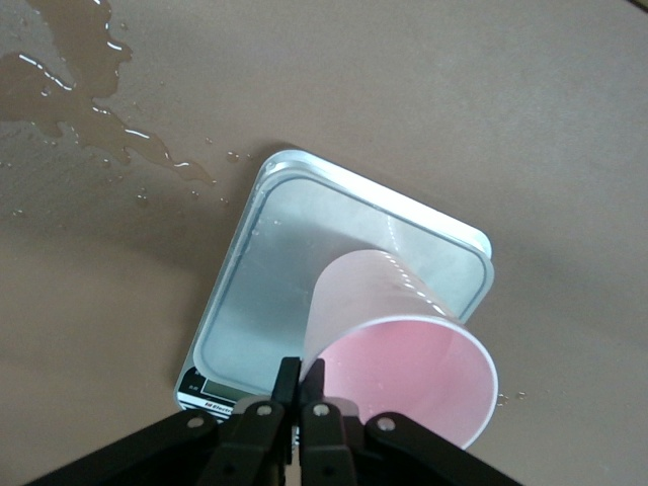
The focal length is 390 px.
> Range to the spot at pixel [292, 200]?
0.196 metres.
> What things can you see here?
A pink cup, a kitchen scale with a silvery top, some spilled liquid and a black gripper are in view.
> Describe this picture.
A black gripper reaches toward a pink cup over a silvery digital scale on a plain brownish-grey surface, with a puddle off to one side.
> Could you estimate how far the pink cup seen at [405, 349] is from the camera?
0.217 metres.
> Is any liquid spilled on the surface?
Yes, there is a puddle with some scattered drops.
